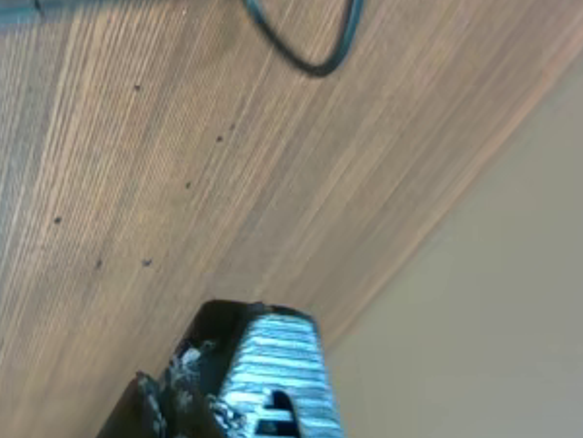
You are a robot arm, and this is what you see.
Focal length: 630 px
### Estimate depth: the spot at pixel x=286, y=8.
Roughly 0.301 metres.

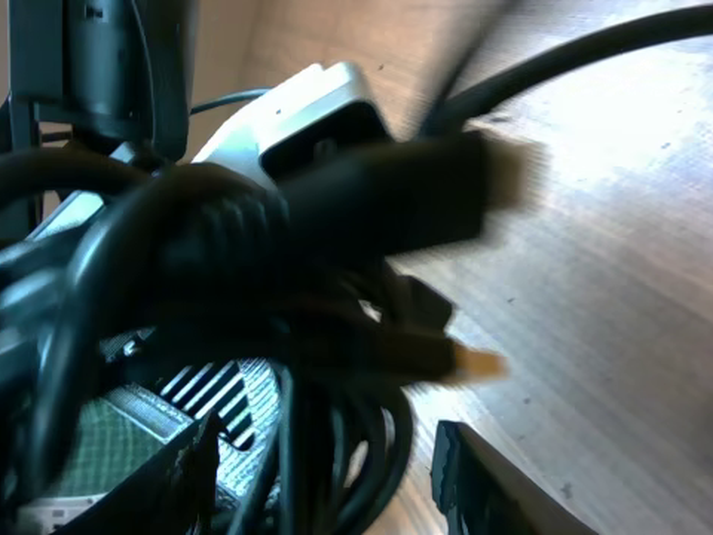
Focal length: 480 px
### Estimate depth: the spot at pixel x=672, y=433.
Roughly 0.234 metres.

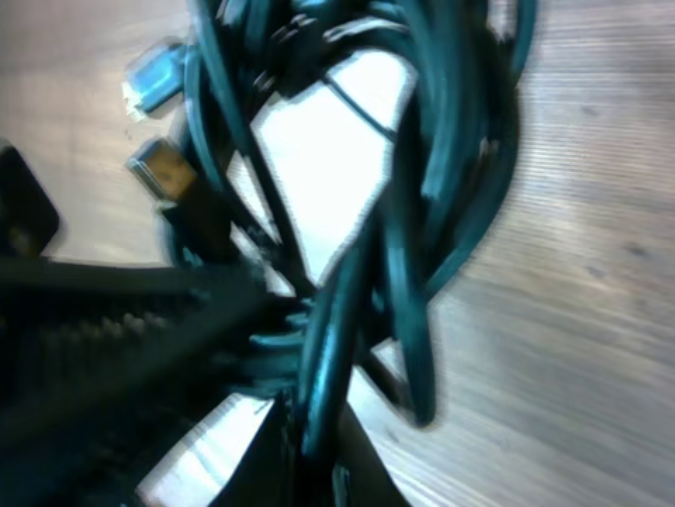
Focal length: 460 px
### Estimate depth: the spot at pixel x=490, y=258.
Roughly 0.258 metres.

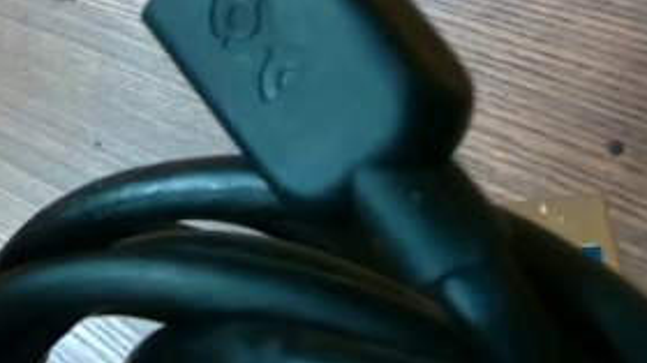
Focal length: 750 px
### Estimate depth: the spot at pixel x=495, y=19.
Roughly 0.240 metres.

